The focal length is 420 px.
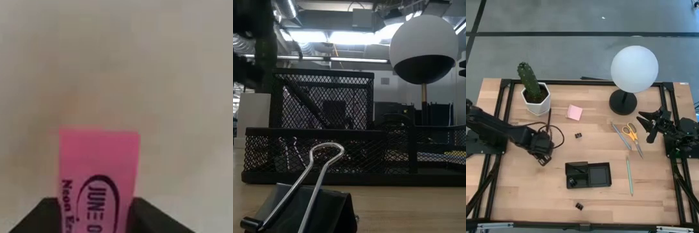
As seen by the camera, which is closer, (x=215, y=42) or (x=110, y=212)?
(x=110, y=212)

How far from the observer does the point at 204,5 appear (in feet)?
0.458

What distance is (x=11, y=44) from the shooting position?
5.18 inches

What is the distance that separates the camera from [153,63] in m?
0.140

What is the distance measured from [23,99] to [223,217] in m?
0.082

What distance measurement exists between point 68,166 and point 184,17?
0.065 m

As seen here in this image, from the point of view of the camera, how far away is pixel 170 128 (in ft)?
0.477

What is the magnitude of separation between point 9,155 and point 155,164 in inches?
1.98

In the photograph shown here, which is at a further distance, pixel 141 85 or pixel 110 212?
pixel 141 85

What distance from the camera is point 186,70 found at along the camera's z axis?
143 mm

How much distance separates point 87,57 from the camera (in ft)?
0.448

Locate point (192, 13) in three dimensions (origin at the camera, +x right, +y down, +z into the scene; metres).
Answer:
(0.023, -0.032, 0.139)

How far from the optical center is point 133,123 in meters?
0.143

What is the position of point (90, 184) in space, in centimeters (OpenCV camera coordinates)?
(-0.7, 1.7, 10.5)

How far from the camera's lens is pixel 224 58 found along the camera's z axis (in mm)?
144

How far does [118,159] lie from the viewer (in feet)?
0.343

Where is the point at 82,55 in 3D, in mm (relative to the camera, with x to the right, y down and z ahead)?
(-11, -20, 136)

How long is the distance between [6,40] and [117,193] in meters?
0.062

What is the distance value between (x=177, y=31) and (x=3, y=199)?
3.18 inches

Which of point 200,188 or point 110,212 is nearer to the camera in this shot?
point 110,212

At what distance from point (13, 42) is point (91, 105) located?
33 mm
